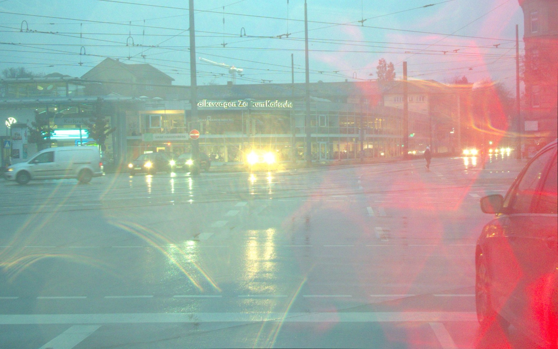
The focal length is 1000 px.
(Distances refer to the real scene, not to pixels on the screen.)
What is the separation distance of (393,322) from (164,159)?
51876 mm

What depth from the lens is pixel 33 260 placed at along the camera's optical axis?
14.2 metres

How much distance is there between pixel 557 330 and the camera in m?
6.12

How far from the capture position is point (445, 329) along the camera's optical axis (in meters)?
8.86

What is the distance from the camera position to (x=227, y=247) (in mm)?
60497

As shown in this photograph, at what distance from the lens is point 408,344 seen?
8.14m

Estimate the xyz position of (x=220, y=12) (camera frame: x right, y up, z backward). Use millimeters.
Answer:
(-3410, 9475, -59985)

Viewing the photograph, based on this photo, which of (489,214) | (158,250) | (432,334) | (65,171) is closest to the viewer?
(489,214)

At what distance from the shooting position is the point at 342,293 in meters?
10.8

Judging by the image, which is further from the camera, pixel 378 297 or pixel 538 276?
pixel 378 297

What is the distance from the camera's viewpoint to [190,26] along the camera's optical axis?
6000 centimetres

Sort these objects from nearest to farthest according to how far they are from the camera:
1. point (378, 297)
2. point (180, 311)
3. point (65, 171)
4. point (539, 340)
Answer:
point (539, 340), point (180, 311), point (378, 297), point (65, 171)

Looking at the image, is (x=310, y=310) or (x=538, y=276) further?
(x=310, y=310)

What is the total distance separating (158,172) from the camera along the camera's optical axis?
6040cm

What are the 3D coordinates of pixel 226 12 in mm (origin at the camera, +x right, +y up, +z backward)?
(-3035, 9480, -60038)

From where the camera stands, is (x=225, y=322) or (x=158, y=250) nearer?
(x=225, y=322)

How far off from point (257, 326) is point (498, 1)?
6.79 m

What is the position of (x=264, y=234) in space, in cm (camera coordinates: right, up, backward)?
(-75, -383, -6070)

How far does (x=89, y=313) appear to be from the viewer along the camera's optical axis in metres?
9.44

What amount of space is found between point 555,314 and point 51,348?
165 inches

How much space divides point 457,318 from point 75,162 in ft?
136

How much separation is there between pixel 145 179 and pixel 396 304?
50776 millimetres

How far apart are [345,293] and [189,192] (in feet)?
163
